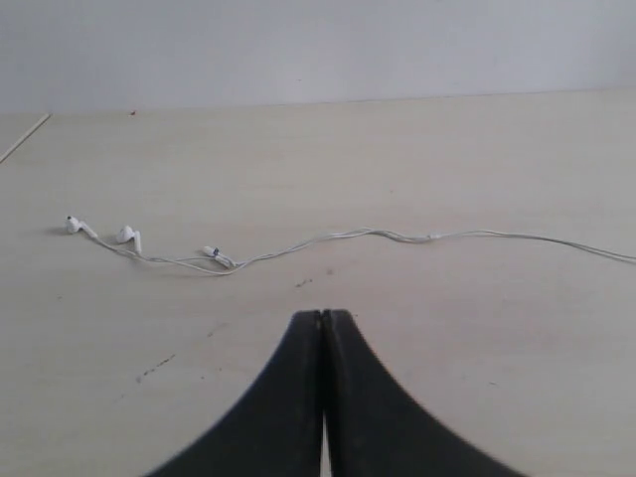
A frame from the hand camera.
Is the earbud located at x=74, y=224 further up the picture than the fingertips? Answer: yes
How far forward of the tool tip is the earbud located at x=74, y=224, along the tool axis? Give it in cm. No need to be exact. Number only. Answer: 33
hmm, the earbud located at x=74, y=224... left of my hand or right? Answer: left
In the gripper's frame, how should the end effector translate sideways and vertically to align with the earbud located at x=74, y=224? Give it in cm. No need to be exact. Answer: left: 23 / down: 10
